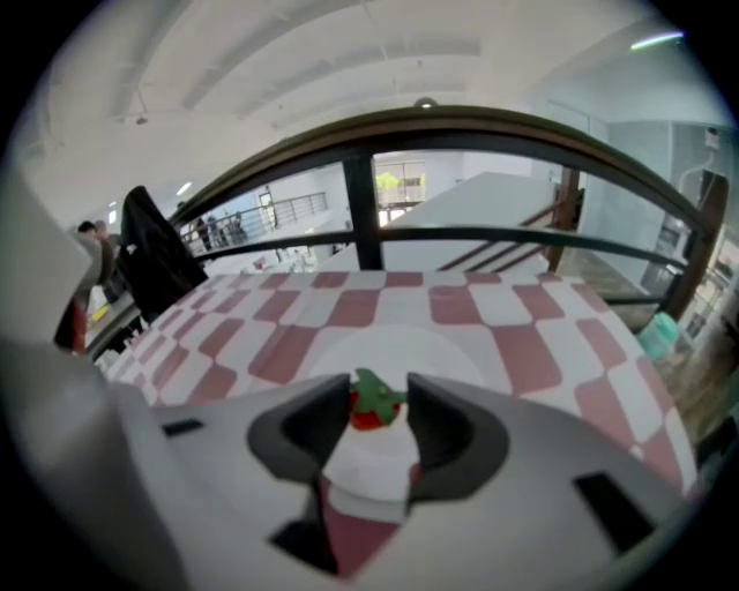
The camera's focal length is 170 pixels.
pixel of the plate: [456, 352]
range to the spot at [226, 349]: 189 mm
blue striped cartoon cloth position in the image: Not in view
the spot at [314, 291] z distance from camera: 286 mm
